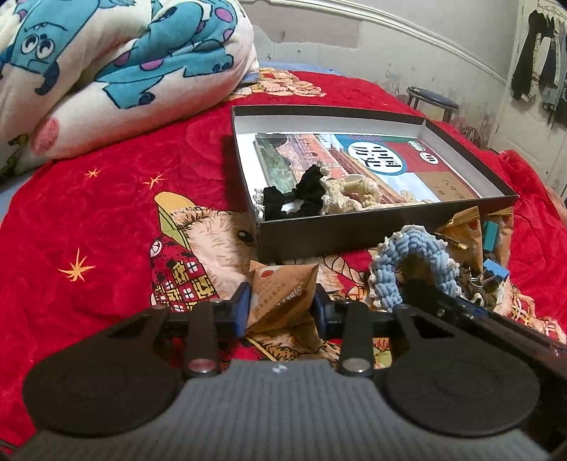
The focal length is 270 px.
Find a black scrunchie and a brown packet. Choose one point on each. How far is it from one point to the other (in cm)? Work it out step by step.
Black scrunchie: pixel (310, 191), depth ≈ 19.0 cm
Brown packet: pixel (463, 231), depth ≈ 17.0 cm
Difference across the image ≈ 12.5 cm
Depth difference = 19.0 − 17.0 = 2.0 cm
Total distance = √(difference across the image² + depth difference²) = √(12.5² + 2.0²) = 12.7 cm
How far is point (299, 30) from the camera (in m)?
1.002
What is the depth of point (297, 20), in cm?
96.3
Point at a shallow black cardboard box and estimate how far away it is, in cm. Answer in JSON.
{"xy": [280, 240], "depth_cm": 17.5}
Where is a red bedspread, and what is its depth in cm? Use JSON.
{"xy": [79, 229], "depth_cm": 18.0}
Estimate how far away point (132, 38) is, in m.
0.283
